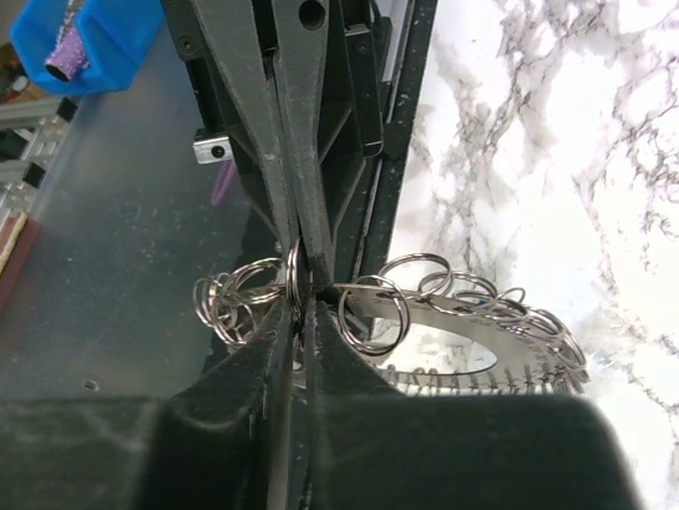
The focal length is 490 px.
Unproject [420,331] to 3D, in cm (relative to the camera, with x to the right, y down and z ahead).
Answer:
(6.3, 6.0, 38.9)

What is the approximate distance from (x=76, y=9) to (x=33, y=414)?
83.1cm

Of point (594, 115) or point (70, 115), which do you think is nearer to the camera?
point (594, 115)

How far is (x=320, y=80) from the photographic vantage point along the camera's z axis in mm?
147

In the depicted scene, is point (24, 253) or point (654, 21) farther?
point (24, 253)

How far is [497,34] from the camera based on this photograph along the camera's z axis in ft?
1.580

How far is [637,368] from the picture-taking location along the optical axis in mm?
324

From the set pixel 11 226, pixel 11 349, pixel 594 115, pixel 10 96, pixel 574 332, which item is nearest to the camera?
pixel 574 332

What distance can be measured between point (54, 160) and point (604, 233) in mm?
704

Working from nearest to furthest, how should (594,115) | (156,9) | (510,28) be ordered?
(594,115)
(510,28)
(156,9)

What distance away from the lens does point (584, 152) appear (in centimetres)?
39.8

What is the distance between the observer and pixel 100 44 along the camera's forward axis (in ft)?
2.064

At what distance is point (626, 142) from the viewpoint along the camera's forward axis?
38.8 cm

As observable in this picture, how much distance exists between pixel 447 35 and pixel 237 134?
1.320ft

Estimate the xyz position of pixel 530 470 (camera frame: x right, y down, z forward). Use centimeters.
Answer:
(1.2, 1.4, 3.2)

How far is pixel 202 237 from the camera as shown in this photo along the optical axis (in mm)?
516

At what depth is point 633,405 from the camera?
1.039ft

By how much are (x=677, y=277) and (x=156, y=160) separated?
1.787 feet

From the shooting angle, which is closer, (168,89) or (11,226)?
(11,226)

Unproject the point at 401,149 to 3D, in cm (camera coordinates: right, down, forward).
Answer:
(5.9, -10.2, 47.0)

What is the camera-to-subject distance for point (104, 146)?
2.151 feet

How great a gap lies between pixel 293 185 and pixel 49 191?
653mm

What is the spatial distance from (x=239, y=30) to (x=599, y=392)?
314 millimetres
